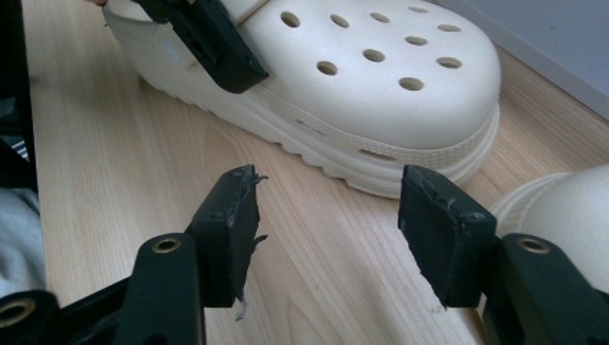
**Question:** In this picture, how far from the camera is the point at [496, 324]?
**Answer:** 6.7 cm.

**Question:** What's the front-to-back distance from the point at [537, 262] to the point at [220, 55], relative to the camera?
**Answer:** 7.3 cm.

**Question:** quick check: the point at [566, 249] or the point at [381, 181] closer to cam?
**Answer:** The point at [566, 249].

